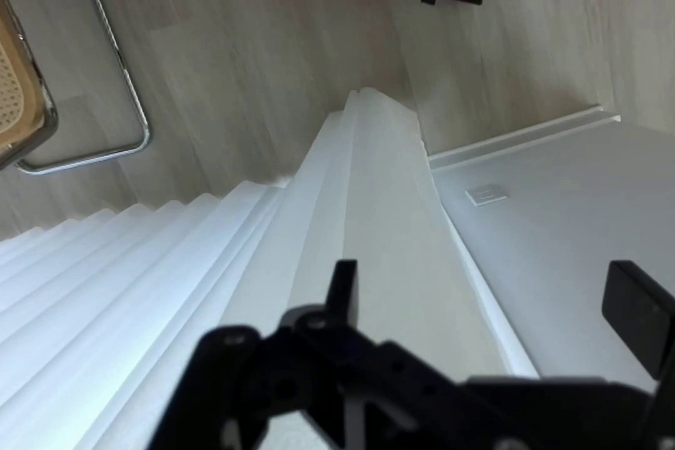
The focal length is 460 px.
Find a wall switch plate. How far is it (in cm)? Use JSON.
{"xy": [486, 194], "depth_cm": 106.5}
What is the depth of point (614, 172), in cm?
100.3
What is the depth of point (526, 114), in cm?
149.2
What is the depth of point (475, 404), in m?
0.08
